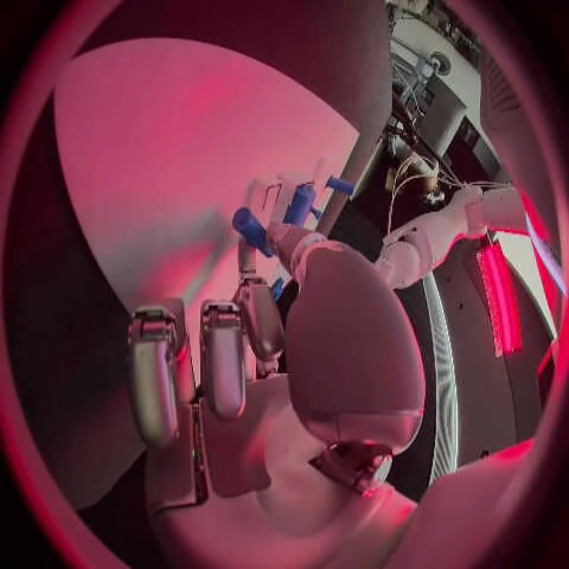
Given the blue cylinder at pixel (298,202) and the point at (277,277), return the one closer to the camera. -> The blue cylinder at pixel (298,202), it seems.
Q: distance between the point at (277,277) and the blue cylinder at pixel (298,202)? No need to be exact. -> About 22 centimetres, straight-line.
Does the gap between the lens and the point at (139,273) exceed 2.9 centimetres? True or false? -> True.
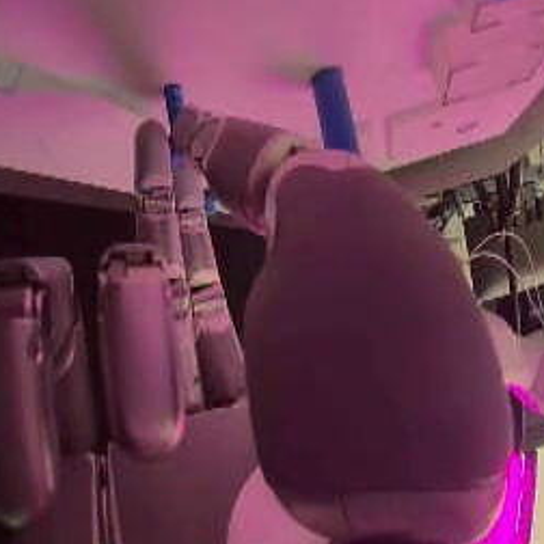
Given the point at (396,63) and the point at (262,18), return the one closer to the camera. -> The point at (262,18), it seems.
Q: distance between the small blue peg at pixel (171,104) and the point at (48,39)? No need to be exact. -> About 6 centimetres, straight-line.
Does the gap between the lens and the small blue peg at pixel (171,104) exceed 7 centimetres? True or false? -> True.
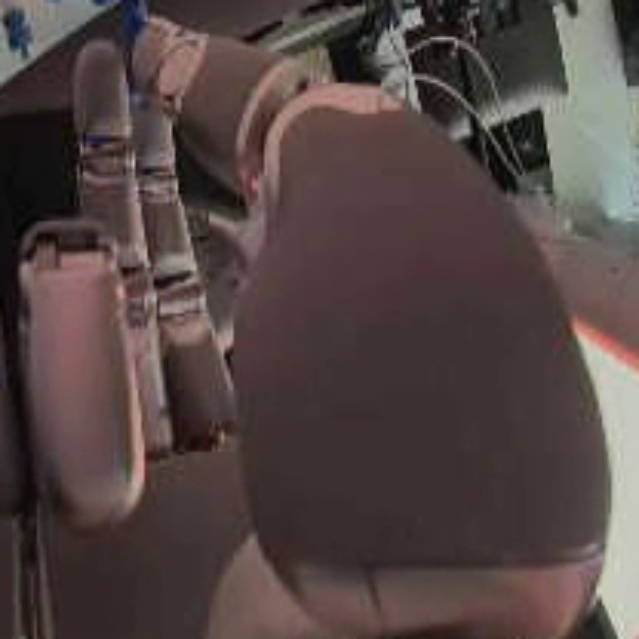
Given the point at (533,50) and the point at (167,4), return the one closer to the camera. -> The point at (167,4), it seems.
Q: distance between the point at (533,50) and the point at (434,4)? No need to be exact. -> About 92 centimetres, straight-line.
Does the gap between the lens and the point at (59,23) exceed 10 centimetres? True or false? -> True.
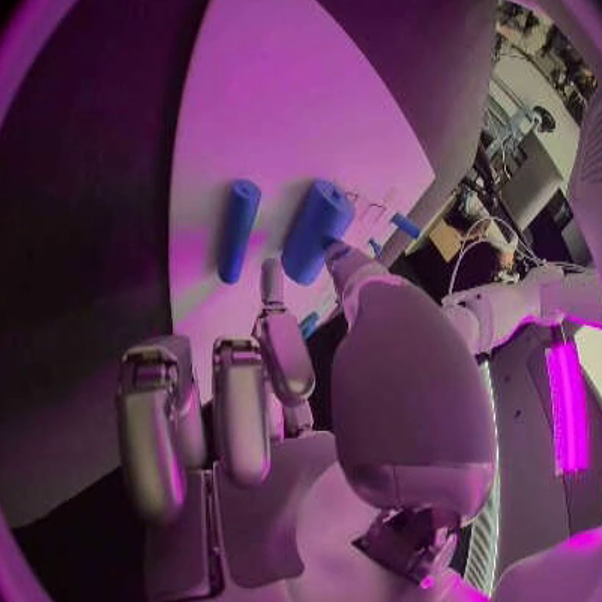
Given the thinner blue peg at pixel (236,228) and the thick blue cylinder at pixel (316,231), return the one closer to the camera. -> The thinner blue peg, it seems.
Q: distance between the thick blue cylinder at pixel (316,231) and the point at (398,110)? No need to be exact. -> About 11 centimetres, straight-line.
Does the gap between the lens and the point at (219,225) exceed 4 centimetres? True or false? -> True.
